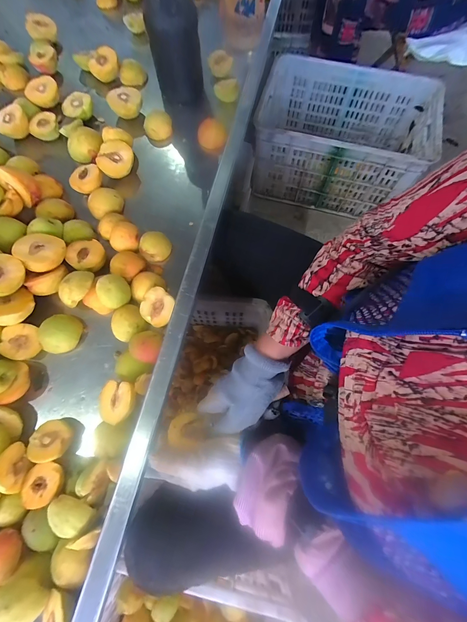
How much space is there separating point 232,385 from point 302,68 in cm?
85.1

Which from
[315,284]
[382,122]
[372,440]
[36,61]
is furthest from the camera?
[382,122]

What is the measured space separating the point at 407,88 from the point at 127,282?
868 millimetres

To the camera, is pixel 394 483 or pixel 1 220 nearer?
pixel 394 483

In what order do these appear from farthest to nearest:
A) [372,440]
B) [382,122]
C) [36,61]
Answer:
[382,122] → [36,61] → [372,440]

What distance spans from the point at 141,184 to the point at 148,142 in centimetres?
9.2

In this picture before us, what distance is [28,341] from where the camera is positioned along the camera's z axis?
16.08 inches

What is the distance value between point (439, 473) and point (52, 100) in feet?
2.775

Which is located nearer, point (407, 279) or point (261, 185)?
point (407, 279)

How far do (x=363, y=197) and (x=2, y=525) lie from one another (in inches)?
40.82

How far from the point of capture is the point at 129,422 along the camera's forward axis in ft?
1.236

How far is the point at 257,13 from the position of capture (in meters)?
0.595

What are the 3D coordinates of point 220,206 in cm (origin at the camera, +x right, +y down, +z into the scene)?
(-2.3, -17.6, 44.9)

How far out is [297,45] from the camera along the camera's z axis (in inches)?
29.24

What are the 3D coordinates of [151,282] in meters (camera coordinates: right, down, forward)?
(-0.132, -0.046, 0.434)

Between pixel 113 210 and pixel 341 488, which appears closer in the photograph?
pixel 341 488

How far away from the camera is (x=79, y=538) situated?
30.8 cm

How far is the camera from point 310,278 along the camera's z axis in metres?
0.309

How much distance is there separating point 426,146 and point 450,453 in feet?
2.762

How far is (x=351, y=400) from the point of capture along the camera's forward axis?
23.8 centimetres

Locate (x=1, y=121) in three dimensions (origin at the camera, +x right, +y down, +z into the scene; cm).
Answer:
(-46.5, -38.1, 53.7)

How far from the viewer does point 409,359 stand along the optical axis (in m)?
0.199

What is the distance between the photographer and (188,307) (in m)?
0.397
